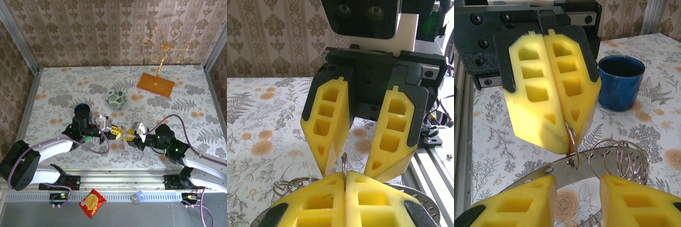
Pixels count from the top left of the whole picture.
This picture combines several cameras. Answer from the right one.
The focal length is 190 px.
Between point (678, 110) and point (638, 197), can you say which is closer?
point (638, 197)

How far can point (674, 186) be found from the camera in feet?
0.835

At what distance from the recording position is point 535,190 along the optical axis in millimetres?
74

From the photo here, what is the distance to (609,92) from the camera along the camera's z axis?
0.348 m

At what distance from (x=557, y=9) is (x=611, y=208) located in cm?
11.9

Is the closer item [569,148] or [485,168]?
[569,148]

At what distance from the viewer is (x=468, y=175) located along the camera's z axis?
0.283 metres

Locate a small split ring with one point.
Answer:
(572,139)

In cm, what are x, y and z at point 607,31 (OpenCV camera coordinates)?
(16.6, -33.8, 74.7)

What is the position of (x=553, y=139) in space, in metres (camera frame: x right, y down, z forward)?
(-0.006, 0.012, 0.087)

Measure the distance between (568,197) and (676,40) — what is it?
28.65 inches

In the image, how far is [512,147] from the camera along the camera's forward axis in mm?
317

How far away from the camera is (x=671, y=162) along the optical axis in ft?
0.930

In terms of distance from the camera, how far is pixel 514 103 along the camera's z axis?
8.6 centimetres

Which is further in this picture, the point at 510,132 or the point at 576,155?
the point at 510,132

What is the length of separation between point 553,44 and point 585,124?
49 mm

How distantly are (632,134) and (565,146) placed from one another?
0.271 metres

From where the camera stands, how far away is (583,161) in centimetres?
10.4

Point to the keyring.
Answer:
[565,167]
